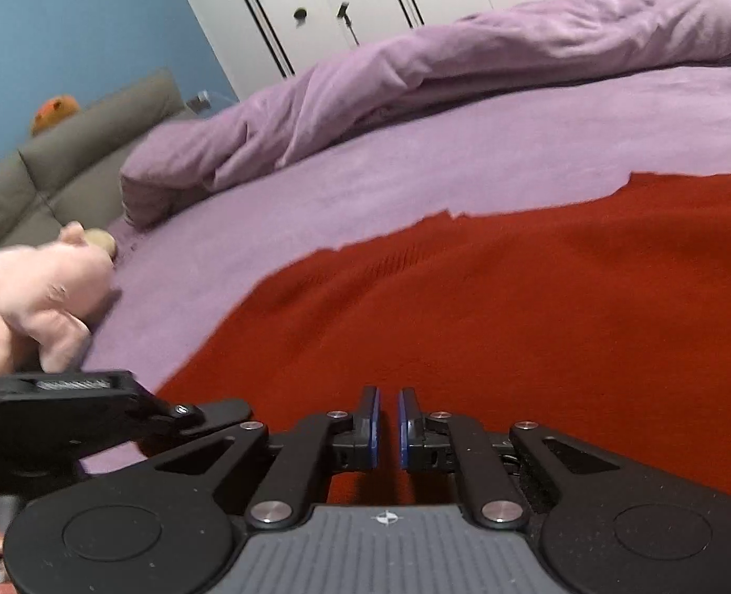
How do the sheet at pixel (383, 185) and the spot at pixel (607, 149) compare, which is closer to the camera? The spot at pixel (607, 149)
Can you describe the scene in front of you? I'm looking across a bed with a lilac cover, with a red knitted item spread out on it just beyond my gripper. A pink plush toy is on the left near a grey padded headboard, and a bunched-up purple blanket lies towards the back. Behind the bed are a blue wall and white cabinet doors.
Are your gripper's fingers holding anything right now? No, there is nothing held between the two fingertips.
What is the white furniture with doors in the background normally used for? It is normally used for storing things such as clothes or household items.
